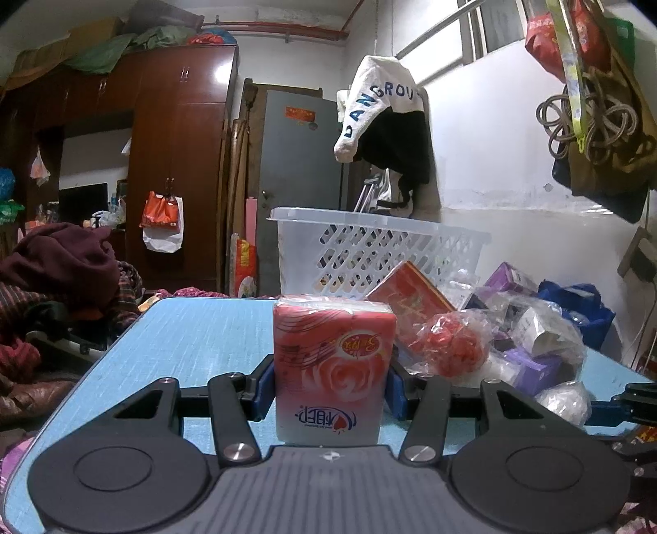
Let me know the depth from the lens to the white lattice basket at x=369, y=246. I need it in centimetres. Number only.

32.9

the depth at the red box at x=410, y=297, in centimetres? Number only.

22.0

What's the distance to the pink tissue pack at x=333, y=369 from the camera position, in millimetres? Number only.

129

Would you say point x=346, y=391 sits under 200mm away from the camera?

Yes.

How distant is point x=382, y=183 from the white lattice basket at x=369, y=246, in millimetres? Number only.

1358

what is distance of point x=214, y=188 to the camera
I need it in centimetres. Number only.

216.9

